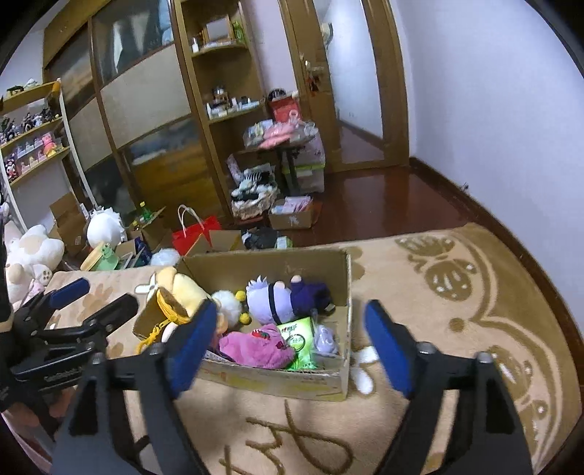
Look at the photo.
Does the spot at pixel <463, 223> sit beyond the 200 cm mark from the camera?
No.

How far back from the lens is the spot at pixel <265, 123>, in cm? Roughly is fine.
It's 112 cm away.

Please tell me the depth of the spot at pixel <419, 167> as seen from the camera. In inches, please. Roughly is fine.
It's about 66 in away.

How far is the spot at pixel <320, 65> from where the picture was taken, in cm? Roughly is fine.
The depth is 133 cm.

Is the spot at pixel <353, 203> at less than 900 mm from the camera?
No.

